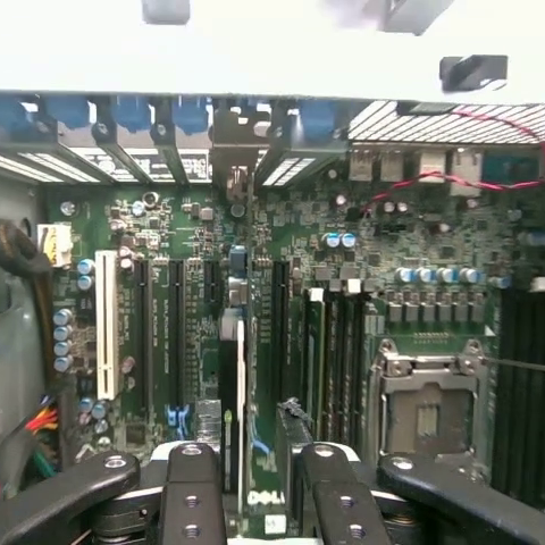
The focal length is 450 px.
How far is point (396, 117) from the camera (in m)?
0.18
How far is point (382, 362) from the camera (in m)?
0.27
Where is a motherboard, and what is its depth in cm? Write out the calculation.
Pixel: (342, 294)
Opposite edges: (57, 372), (504, 325)
Size in pixels = √((504 - 57)² + (372 - 325)²) = 449 px
True size ≈ 27.5 cm
Distance = focal length × true size / size in pixels = 450 × 27.5 / 449 = 27.6 cm
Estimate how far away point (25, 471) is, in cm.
21.9
